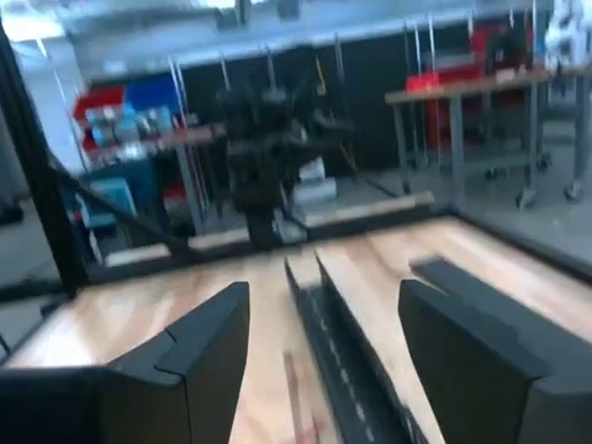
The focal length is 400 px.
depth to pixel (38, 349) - 52 cm
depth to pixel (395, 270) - 57 cm
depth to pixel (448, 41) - 368 cm
